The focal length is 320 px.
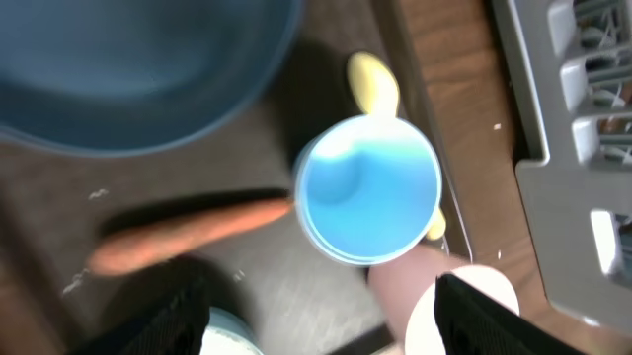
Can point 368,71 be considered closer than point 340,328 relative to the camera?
Yes

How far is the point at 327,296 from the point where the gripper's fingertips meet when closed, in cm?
17.4

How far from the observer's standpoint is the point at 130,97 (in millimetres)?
205

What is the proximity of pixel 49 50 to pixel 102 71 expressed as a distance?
0.095 ft

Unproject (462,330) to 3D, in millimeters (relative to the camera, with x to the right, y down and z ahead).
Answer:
(32, 34, 70)

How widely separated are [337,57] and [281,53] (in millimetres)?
71

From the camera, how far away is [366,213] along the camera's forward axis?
201 millimetres

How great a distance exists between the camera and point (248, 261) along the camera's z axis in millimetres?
239

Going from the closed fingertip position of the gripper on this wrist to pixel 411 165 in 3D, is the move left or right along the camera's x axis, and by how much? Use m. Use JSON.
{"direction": "right", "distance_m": 0.053}

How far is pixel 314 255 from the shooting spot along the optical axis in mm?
251

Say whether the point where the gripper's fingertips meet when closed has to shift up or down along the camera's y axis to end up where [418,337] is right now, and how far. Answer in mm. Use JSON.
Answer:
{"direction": "down", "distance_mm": 55}

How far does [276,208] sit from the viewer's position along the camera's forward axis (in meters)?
0.228

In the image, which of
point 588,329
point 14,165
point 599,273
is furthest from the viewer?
point 588,329

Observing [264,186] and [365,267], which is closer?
[264,186]

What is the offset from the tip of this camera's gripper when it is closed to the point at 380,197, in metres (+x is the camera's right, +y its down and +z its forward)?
(0.040, -0.022, 0.107)

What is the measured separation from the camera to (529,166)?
0.881ft

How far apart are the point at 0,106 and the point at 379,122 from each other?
0.195 m

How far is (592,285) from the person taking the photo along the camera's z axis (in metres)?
0.260

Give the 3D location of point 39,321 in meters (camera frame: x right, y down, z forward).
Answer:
(-0.185, 0.096, 0.211)

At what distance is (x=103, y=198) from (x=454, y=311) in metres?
0.222

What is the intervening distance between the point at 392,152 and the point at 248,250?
0.128 m

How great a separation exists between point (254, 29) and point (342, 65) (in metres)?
0.069

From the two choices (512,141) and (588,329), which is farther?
(588,329)

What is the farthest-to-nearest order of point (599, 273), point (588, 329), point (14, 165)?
1. point (588, 329)
2. point (599, 273)
3. point (14, 165)

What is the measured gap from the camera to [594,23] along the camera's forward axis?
196 mm

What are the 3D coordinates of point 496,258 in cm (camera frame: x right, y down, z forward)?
(16.4, 7.4, 29.3)

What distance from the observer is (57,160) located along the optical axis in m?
0.203
